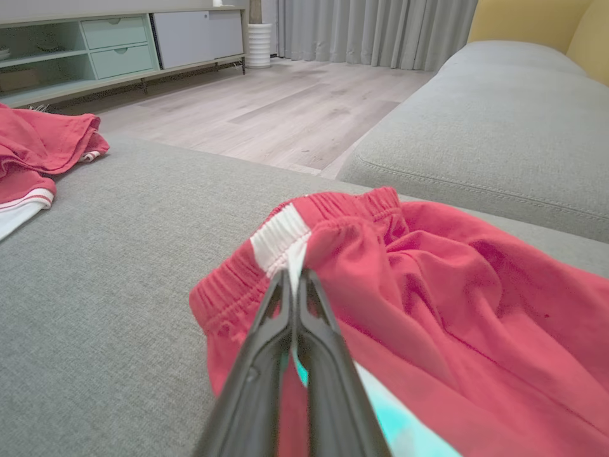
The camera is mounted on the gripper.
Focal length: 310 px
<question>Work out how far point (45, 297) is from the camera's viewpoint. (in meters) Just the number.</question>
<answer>0.174</answer>
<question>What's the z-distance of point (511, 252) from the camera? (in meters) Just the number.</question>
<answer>0.158</answer>
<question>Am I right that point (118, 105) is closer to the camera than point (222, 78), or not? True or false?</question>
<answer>true</answer>
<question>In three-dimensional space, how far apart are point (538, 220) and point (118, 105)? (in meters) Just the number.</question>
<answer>2.317</answer>
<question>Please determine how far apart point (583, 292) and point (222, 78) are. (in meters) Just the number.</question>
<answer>2.959</answer>
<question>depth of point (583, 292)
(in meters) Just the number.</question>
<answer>0.145</answer>
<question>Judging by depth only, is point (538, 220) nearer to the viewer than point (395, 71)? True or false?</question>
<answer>true</answer>
